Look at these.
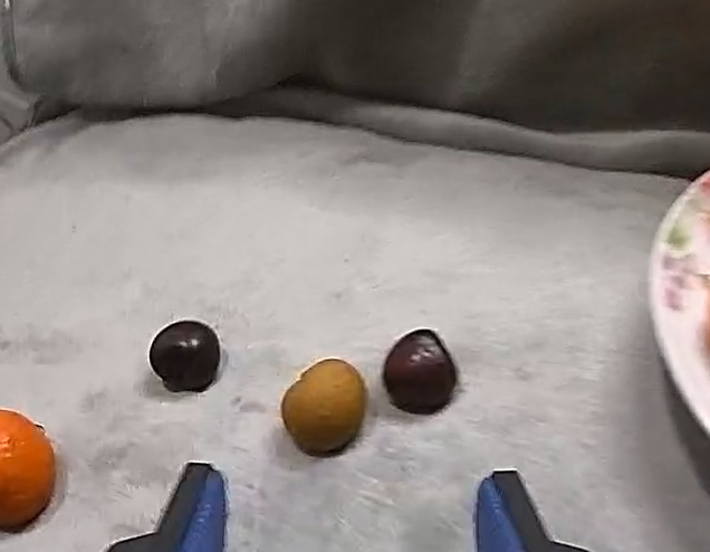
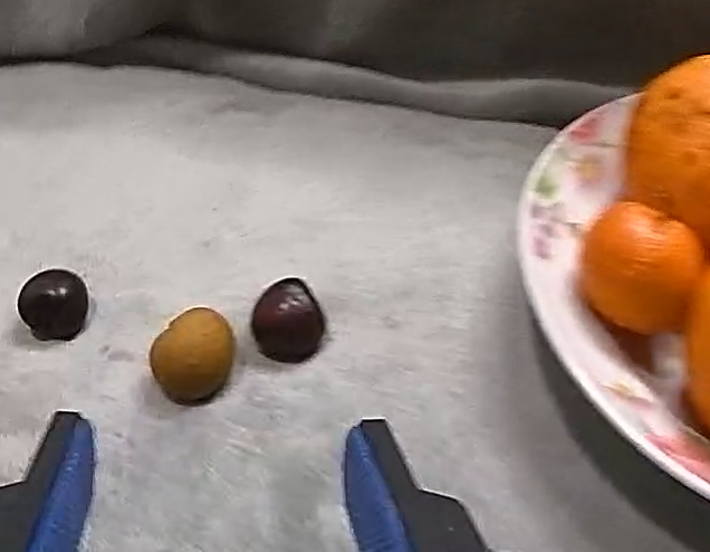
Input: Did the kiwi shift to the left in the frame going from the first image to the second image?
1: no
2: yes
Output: 2
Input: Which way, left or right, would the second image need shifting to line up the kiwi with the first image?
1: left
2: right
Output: 2
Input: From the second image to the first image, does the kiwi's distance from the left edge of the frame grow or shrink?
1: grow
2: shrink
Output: 1
